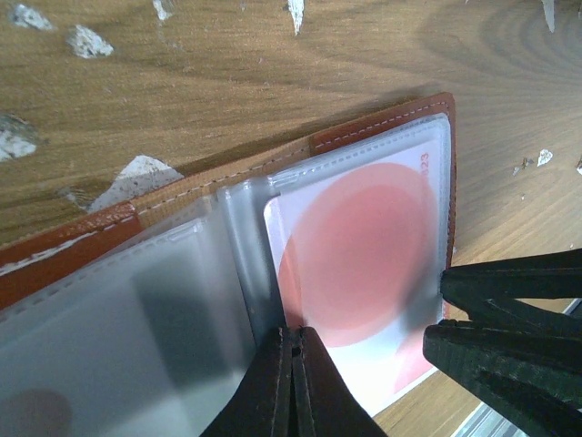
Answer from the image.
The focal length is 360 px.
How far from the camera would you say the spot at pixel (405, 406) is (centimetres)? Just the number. 15.5
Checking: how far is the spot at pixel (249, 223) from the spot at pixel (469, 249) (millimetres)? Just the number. 120
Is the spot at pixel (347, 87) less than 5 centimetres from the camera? No
